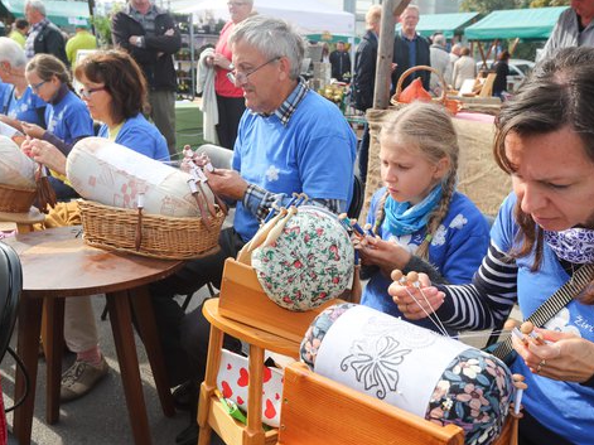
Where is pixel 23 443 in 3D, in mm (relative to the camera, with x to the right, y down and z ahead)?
(-969, 785, 1937)

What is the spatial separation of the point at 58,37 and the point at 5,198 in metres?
4.99

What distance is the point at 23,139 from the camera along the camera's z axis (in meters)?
3.14

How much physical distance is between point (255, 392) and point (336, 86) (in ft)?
30.6

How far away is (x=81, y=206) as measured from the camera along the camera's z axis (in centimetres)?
201

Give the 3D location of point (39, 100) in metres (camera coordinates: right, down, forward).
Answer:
(-1.81, -0.86, 3.93)

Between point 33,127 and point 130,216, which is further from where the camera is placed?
point 33,127

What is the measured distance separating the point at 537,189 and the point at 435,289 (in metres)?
0.42

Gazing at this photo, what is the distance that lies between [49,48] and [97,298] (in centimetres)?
404

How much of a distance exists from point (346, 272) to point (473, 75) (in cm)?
1185

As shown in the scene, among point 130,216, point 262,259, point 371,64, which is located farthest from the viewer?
point 371,64

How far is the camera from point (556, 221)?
1.09m

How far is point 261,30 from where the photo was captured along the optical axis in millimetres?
2217

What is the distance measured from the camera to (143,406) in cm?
209

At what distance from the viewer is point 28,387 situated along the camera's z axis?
6.08 feet

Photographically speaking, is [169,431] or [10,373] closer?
[169,431]

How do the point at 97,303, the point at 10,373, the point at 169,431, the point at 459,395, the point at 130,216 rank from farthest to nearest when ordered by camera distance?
the point at 97,303 → the point at 10,373 → the point at 169,431 → the point at 130,216 → the point at 459,395

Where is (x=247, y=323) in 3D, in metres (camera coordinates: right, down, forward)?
(-0.13, 0.28, 1.48)

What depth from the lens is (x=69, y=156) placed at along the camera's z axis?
2.05 metres

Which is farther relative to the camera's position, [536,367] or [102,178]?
[102,178]

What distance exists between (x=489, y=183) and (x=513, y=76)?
1407cm

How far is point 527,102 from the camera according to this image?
104 cm

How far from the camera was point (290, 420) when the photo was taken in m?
1.16
